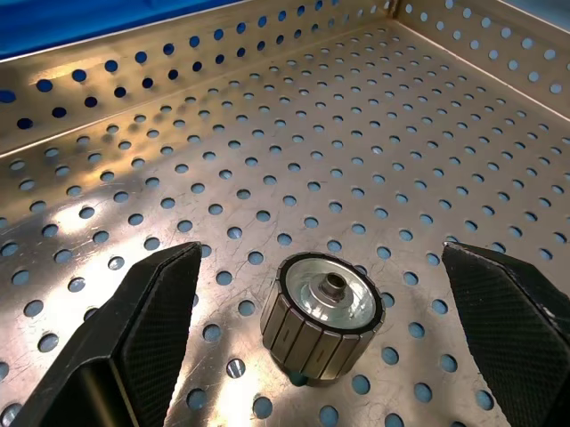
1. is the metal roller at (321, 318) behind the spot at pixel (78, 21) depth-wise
no
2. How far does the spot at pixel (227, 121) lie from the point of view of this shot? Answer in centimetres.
19.5 centimetres from the camera.
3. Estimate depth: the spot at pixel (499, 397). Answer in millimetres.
74 millimetres.
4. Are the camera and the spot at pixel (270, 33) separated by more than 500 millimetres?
no
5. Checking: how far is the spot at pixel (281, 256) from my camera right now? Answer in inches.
I'd estimate 5.8 inches.
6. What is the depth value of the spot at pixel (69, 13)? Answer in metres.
Around 0.157 metres.
